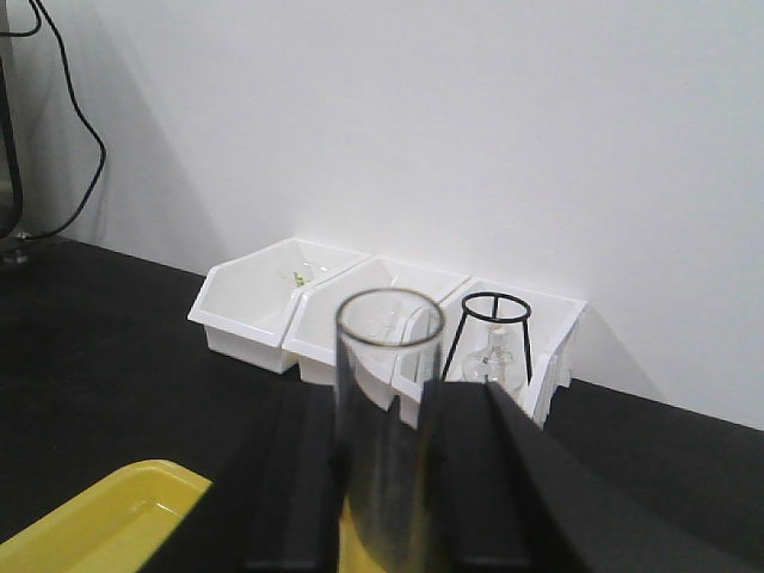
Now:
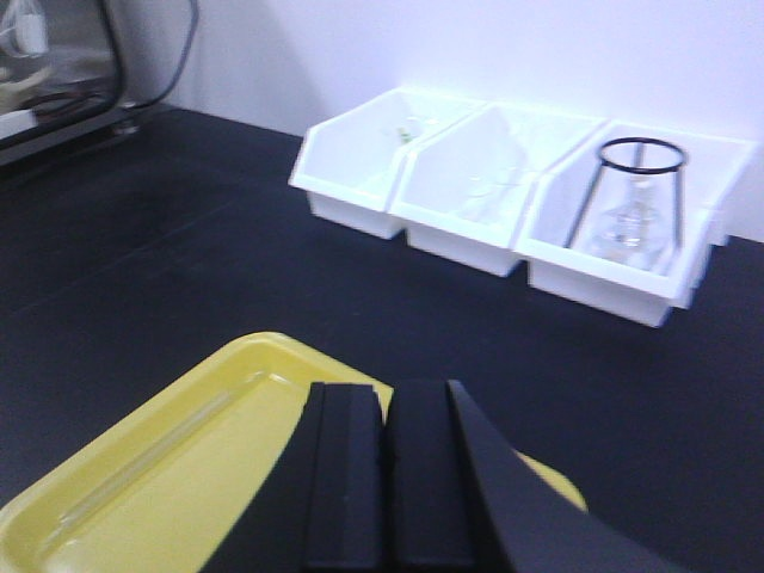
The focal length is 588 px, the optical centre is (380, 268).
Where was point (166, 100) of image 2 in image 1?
[63, 233]
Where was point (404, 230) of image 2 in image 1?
[296, 366]
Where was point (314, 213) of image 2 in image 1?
[210, 346]
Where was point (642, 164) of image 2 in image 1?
[497, 314]
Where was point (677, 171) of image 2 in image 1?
[524, 321]
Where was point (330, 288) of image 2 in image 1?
[221, 419]
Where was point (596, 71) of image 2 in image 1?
[461, 237]
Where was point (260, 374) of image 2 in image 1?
[146, 503]
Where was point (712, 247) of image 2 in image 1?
[556, 387]
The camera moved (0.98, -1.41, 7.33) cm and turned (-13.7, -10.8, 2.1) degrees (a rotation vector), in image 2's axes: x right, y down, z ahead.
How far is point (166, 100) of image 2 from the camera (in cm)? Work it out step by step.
Same point in image 1: (63, 233)
Lens distortion: small
Without the rotation = (63, 233) rotated by (13.7, 10.8, -2.1) degrees = (182, 105)
Disparity in x = 182 - 166 = 16 px
Pixels from centre = 182 - 380 = -198 px
Depth = (focal length × move right - pixels from centre × move ahead) / disparity = (588 × 0.98 - (-198) × 7.33) / 16 = (576.24 - (-1451.34)) / 16 = 2027.58 / 16 = 126.7 cm
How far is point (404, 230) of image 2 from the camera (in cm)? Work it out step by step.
Same point in image 1: (296, 366)
Lens distortion: small
Without the rotation = (296, 366) rotated by (13.7, 10.8, -2.1) degrees = (409, 225)
Disparity in x = 409 - 404 = 5 px, too small to triangulate
Depth by eye ≈ 74.3 cm
